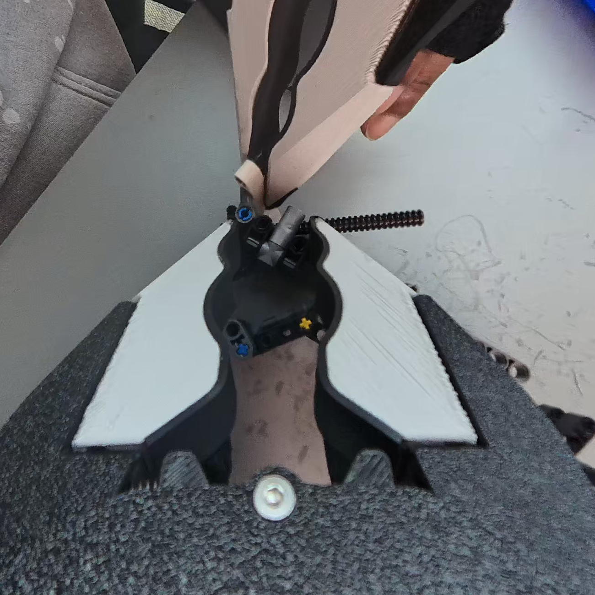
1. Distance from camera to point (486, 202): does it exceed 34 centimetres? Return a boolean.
False
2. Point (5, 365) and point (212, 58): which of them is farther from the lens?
Point (212, 58).
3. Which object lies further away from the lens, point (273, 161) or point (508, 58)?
Point (508, 58).
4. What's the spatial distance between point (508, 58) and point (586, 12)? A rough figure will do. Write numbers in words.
Ten centimetres.
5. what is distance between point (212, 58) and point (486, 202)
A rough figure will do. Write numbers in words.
Nineteen centimetres.
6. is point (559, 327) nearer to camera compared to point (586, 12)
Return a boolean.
True
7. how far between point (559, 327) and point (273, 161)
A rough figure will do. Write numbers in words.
Nineteen centimetres.
